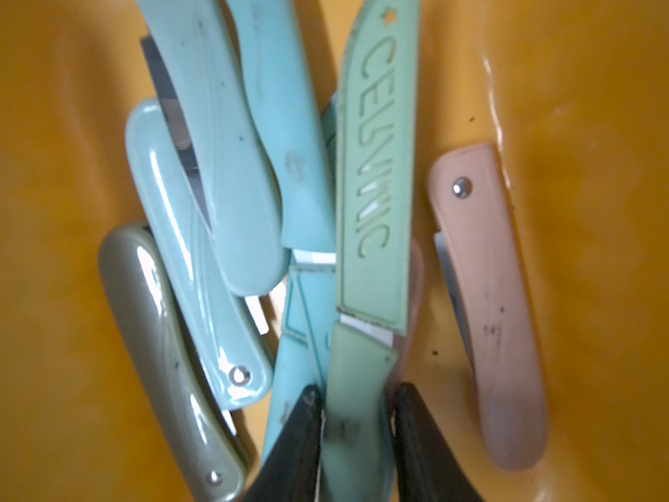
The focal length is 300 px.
Query: Teleop here, how wide is the pink folded knife seen at (x=491, y=299) so I can set the jaws?
Result: 2.2 centimetres.
Query: The pink folded knife seen at (x=491, y=299), length end to end?
Result: 9.9 centimetres.
Query: Which sits closer to the camera, the fruit knife seen at (x=373, y=172) or the pink folded knife seen at (x=491, y=299), in this frame?
Result: The fruit knife.
